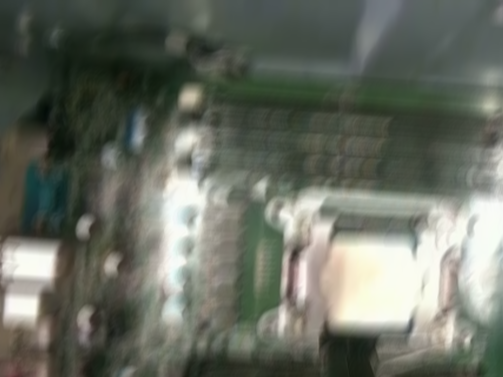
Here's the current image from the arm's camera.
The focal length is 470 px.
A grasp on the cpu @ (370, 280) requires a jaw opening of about 4.7cm.
